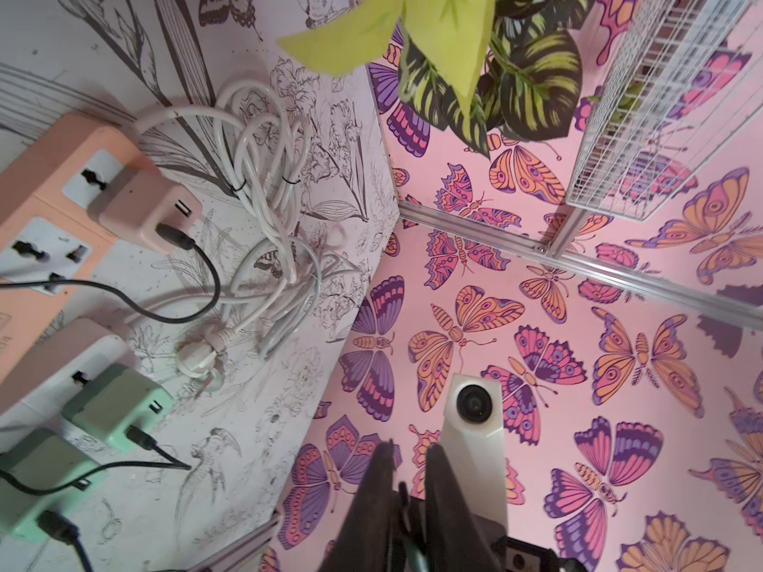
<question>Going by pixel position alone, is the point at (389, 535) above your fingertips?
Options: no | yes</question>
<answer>no</answer>
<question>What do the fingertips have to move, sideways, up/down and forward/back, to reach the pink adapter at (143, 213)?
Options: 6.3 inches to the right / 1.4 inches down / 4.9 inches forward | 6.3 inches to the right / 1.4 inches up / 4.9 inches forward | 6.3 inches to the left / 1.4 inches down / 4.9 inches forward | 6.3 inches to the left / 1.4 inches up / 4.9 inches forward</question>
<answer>6.3 inches to the left / 1.4 inches up / 4.9 inches forward</answer>
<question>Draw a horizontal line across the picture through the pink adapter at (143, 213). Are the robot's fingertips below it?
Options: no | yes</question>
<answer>yes</answer>
